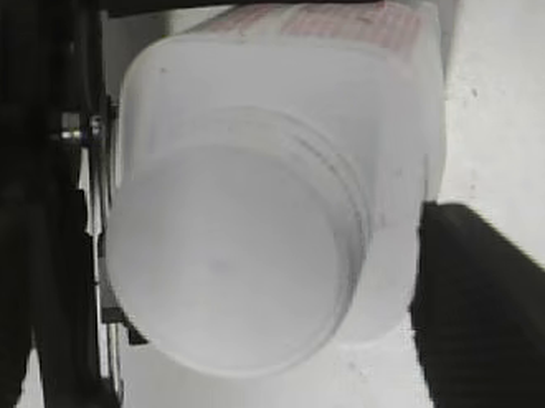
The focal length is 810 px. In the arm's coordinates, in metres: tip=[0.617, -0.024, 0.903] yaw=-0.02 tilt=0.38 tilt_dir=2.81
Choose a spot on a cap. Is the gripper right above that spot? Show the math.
Cap: pixel (230, 260)
Going straight down, the gripper lands at: (224, 266)
Gap right in the image ≈ 0.004 m
Gap up in the image ≈ 0.007 m
Image right, in the arm's axes = (cos(yaw), sin(yaw)) = (cos(-0.02), sin(-0.02)) = (1.000, -0.020)
Image up, in the arm's axes = (-sin(yaw), cos(yaw)) = (0.020, 1.000)
Move = gap right × image right + gap up × image up = 0.004 × (1.000, -0.020) + 0.007 × (0.020, 1.000) = (0.004, 0.007) m
Goal = tip + move = (0.617, -0.024) + (0.004, 0.007) = (0.621, -0.017) m
Length of the move = √(0.004² + 0.007²) = 0.008 m
Lined up (within 0.02 m)? 0.008 < 0.02, so yes
